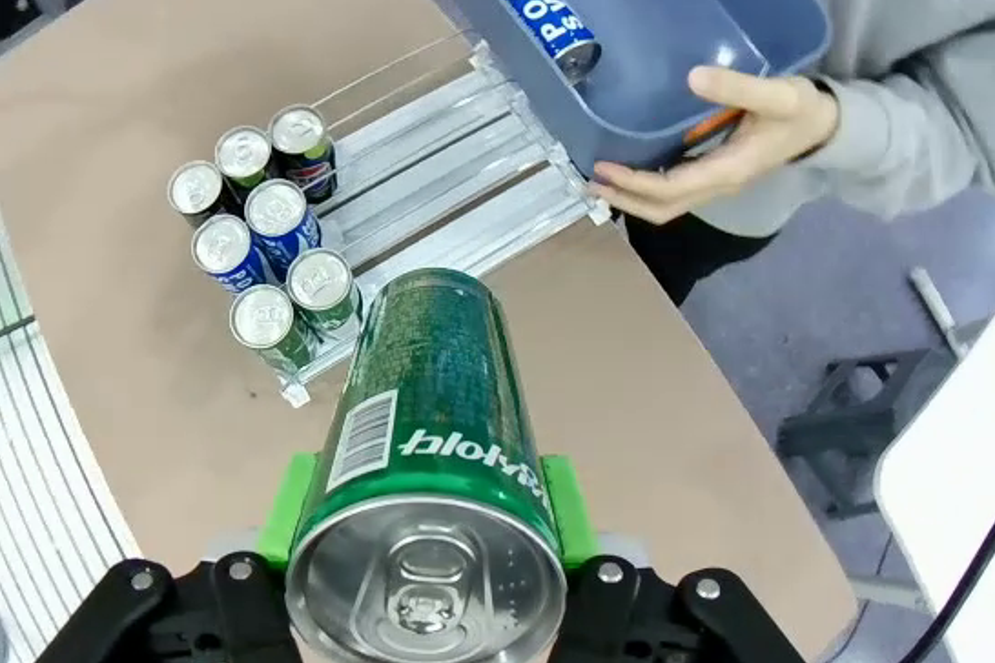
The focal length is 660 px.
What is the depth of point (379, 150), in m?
0.694
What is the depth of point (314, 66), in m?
0.734
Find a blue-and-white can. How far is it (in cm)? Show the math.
Position in the image: (283, 223)
Edge pixels: (258, 240), (312, 211)
Apparent size = sqrt((312 - 258)^2 + (240 - 211)^2) = 61 px
Physical size: about 5.2 cm
Depth = focal length * physical size / apparent size = 660 * 5.2 / 61 = 56.3 cm
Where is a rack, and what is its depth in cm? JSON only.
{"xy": [458, 181], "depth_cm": 68.2}
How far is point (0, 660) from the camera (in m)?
0.663
